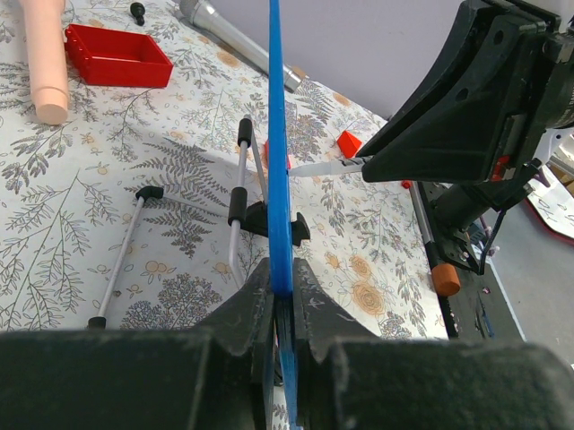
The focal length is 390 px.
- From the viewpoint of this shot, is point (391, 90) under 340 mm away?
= no
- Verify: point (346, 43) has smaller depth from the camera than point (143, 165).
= no
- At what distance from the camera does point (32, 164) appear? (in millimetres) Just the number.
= 318
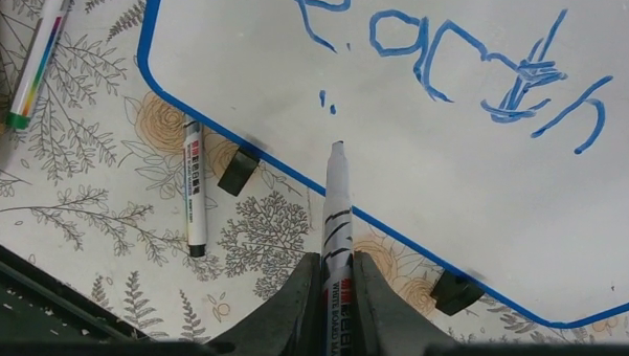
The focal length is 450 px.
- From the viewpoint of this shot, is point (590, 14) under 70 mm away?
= no
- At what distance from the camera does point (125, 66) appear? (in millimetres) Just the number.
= 263
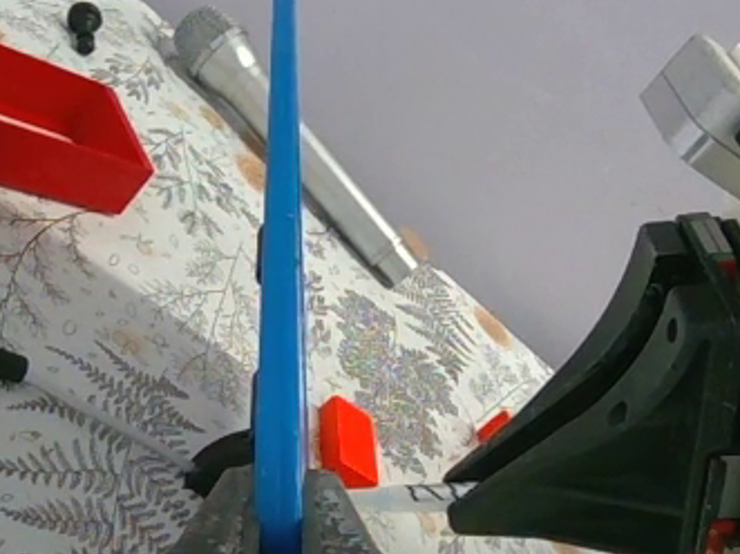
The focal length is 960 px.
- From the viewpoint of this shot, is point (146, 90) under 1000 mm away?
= yes
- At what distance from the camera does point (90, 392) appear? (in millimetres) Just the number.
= 377
